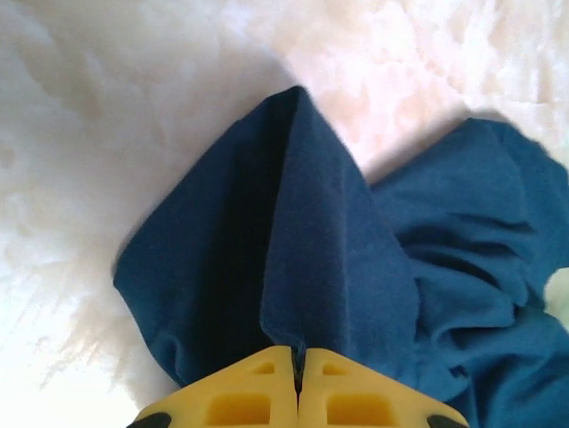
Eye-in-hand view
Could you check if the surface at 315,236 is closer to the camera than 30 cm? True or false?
true
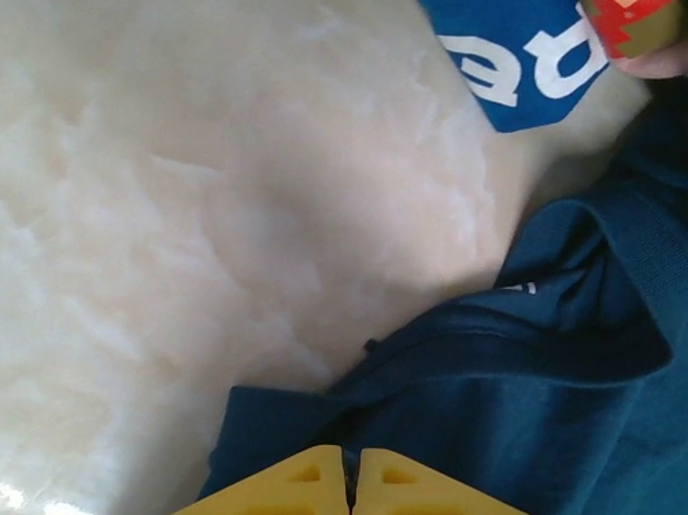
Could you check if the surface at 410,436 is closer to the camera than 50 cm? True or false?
true
